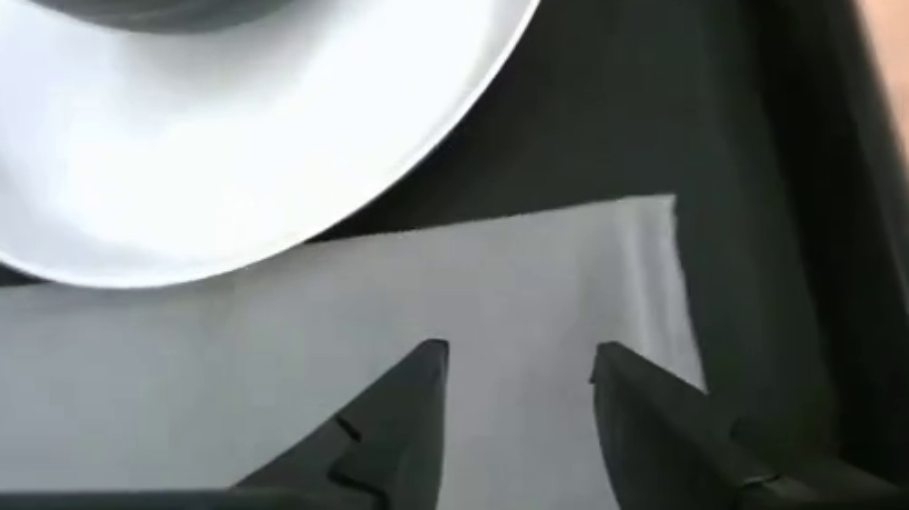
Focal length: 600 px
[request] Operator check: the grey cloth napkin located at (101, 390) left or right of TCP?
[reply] Looks like left.
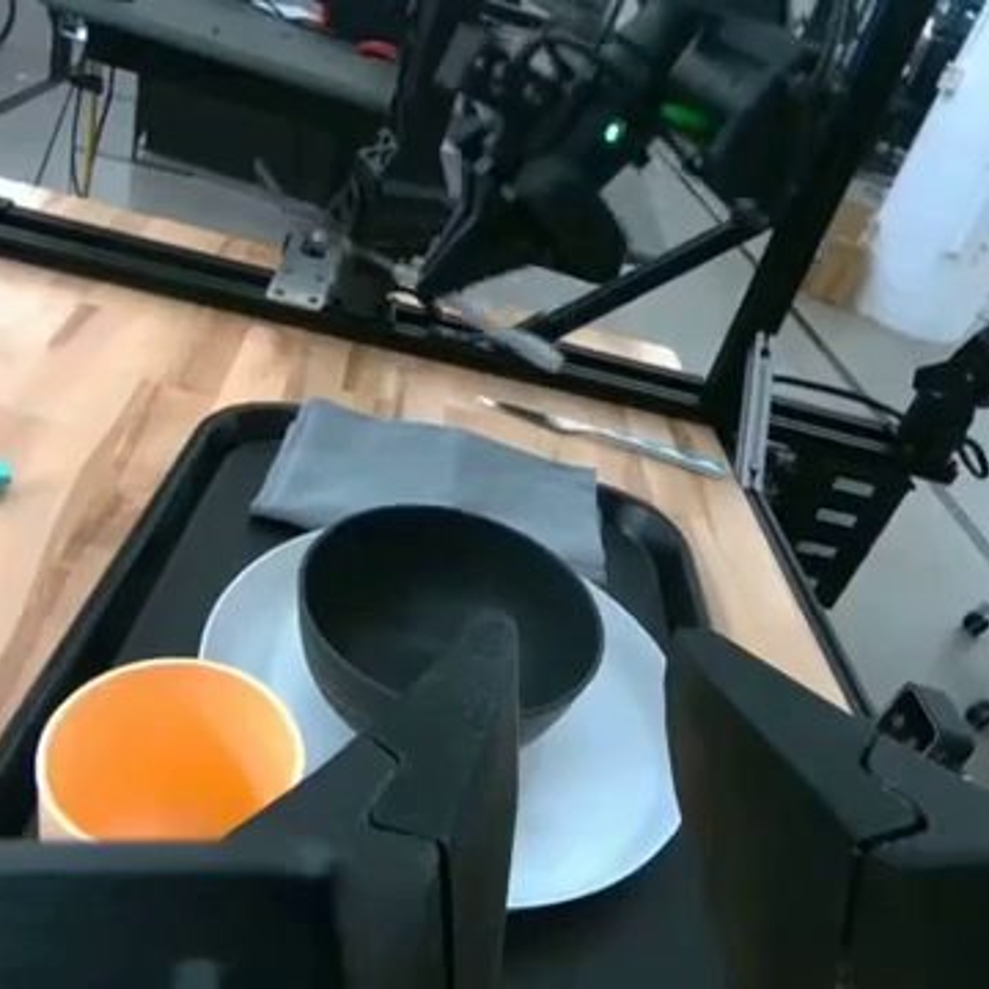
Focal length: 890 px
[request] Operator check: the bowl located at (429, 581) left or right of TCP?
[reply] Looks like left.
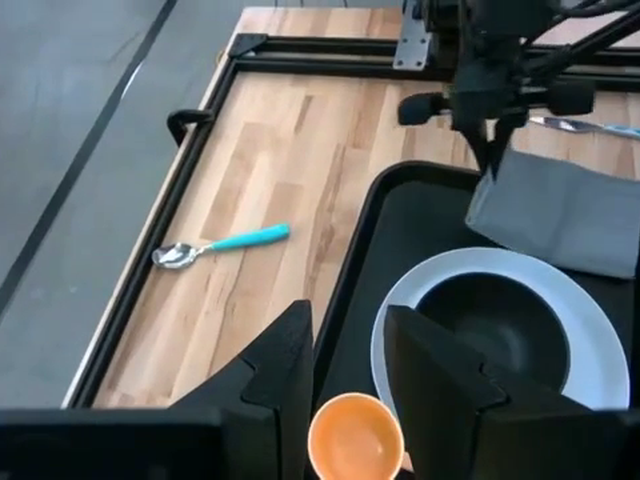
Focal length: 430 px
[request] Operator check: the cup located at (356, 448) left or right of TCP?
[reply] Looks like right.
